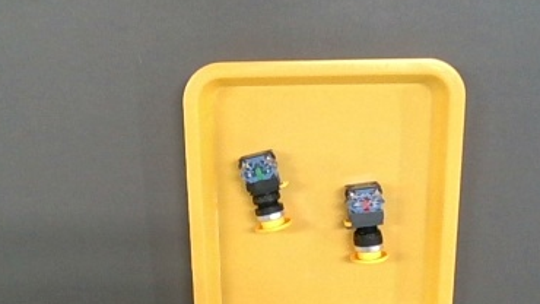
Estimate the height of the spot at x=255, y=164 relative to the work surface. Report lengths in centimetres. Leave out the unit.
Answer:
3
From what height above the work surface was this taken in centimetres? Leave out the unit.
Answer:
57
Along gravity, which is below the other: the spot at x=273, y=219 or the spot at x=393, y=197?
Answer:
spot at x=393, y=197
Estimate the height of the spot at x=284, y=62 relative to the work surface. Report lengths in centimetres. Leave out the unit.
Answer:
3
